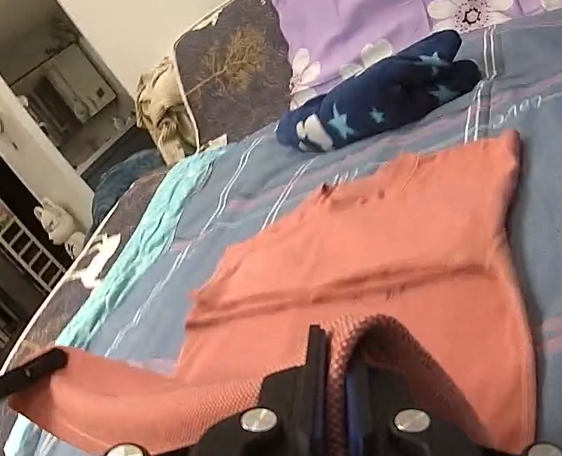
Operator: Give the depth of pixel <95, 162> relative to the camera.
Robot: approx. 3320 millimetres
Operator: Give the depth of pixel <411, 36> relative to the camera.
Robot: approx. 1029 millimetres
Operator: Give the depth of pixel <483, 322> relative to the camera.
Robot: approx. 247 millimetres
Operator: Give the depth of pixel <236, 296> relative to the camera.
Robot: approx. 495 millimetres
